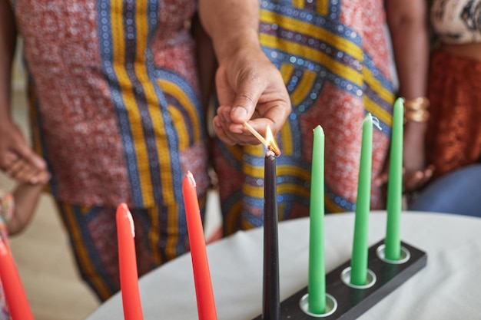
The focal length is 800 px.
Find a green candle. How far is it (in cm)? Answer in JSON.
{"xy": [316, 229], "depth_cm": 102.0}
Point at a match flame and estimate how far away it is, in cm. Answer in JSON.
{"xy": [272, 143], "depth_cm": 92.4}
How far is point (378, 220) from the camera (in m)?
1.33
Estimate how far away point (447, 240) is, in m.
1.26
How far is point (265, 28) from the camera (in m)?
1.49
